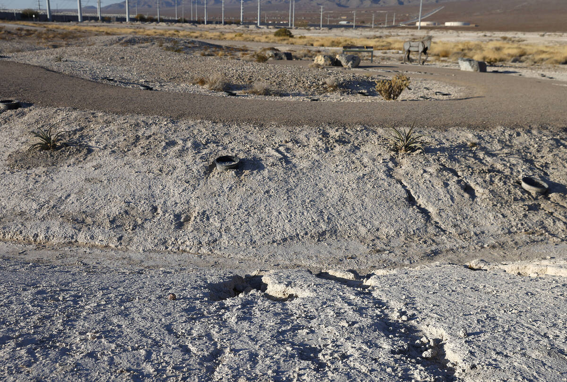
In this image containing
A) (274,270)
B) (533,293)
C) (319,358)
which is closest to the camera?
(319,358)

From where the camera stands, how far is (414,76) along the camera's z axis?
2117cm

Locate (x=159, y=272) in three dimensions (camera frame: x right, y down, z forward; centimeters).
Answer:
(-172, 114, 624)

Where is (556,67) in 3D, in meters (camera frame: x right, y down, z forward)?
(16.55, -7.48, 27.23)

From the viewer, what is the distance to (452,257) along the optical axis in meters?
7.31

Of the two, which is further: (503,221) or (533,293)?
(503,221)

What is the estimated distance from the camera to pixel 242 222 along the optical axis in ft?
26.0

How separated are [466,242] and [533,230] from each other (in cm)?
141

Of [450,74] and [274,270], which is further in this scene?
[450,74]

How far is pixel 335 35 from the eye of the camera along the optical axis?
73188 millimetres

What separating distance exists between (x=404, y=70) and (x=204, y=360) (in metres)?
23.0

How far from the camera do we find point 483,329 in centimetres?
420

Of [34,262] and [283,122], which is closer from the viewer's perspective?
[34,262]

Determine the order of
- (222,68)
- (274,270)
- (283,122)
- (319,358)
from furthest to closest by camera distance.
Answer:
(222,68)
(283,122)
(274,270)
(319,358)

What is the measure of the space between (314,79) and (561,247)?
12.3m

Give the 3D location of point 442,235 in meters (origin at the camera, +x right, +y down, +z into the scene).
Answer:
(2.80, 0.79, 7.91)

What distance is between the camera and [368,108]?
12.4 metres

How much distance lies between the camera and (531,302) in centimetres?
477

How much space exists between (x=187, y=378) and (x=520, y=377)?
2618 millimetres

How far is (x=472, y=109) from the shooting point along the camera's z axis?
12.5 m

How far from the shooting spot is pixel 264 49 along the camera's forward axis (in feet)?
111

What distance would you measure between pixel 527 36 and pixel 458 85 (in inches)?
2302

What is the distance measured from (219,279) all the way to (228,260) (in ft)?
4.12
